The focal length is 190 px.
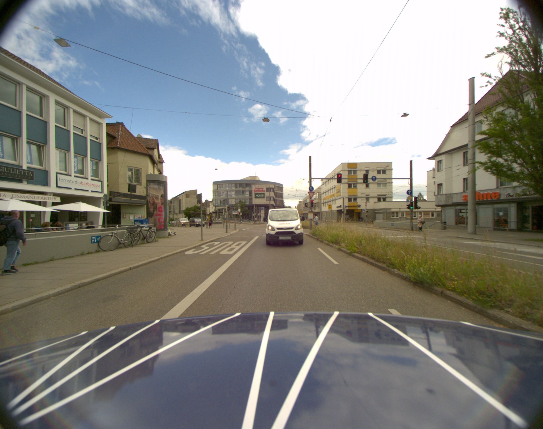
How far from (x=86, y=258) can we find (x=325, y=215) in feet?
213

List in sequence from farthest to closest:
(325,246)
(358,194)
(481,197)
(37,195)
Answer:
(358,194)
(481,197)
(37,195)
(325,246)

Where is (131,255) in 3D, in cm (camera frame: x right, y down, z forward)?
(-588, 163, 794)

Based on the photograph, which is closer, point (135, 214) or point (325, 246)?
point (325, 246)

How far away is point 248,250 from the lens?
957 centimetres

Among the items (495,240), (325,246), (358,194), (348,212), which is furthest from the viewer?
(348,212)

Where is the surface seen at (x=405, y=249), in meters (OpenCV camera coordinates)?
(3.37, 0.83, 4.82)

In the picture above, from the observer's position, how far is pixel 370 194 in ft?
155

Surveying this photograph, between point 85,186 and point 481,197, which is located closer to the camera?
point 85,186

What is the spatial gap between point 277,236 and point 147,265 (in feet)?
17.6

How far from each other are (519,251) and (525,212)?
13.0 metres

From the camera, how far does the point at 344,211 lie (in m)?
43.4

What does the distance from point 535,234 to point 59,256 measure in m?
30.7

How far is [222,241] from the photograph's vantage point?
12.9m

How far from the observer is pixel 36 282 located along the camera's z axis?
4.72m

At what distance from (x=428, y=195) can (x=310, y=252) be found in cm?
6518

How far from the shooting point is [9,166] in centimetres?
1053

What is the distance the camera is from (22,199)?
412 inches

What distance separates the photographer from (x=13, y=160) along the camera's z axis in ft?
36.2

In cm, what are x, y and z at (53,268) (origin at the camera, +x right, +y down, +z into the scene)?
(-687, 161, 599)

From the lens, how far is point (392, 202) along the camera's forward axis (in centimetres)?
4332

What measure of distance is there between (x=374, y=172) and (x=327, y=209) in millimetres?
19445

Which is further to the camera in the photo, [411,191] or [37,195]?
[411,191]
